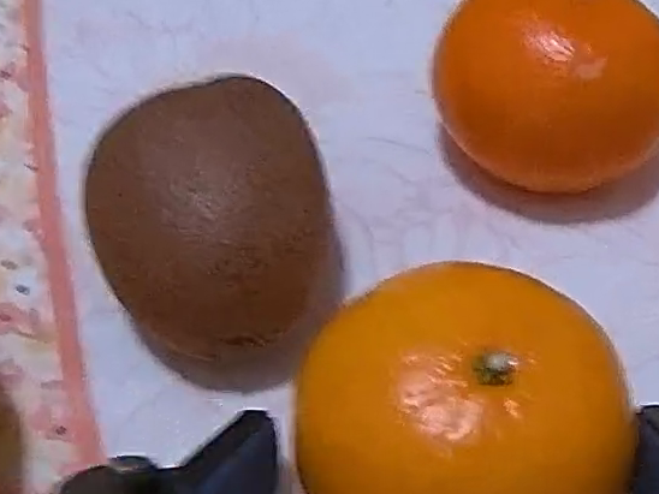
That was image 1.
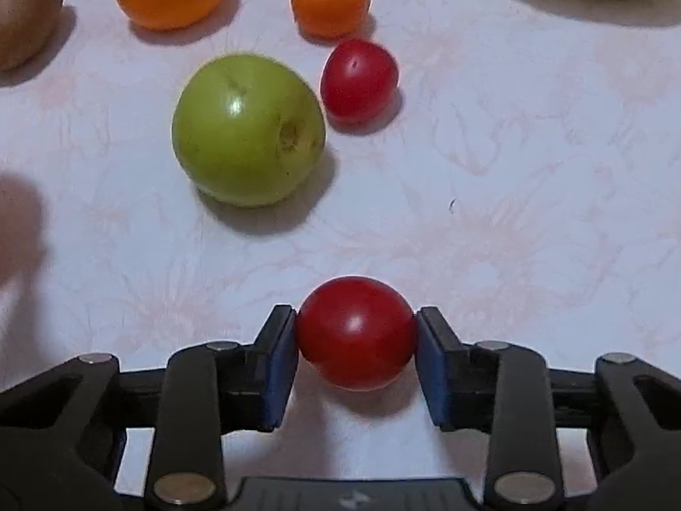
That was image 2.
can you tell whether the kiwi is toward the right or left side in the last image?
left
